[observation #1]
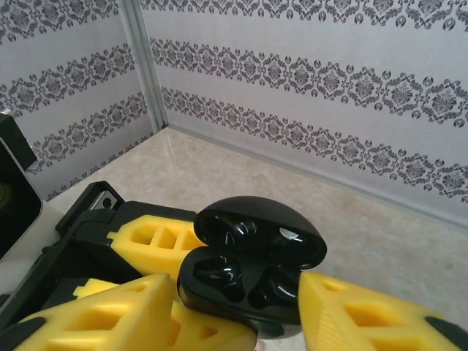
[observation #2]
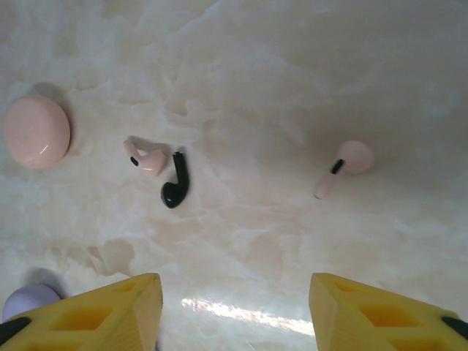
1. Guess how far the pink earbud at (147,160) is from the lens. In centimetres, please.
16.8 cm.
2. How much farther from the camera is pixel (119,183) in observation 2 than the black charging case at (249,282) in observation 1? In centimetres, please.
9.0 cm.
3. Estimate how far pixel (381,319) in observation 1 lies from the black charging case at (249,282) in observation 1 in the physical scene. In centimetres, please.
4.1 cm.
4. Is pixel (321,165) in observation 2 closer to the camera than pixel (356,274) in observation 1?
Yes.
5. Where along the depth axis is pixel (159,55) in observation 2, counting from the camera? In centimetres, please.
17.1 cm.
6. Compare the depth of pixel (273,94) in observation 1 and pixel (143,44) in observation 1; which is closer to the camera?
Pixel (273,94) in observation 1.
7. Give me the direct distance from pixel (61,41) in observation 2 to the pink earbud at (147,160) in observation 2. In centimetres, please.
11.1 cm.
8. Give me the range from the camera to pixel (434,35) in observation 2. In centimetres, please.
12.4 cm.
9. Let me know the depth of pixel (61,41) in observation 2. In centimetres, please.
19.5 cm.
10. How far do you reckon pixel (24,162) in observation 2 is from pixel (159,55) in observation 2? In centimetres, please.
11.7 cm.
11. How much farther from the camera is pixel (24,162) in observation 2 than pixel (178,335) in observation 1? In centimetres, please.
9.6 cm.
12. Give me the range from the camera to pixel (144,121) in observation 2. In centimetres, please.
17.8 cm.
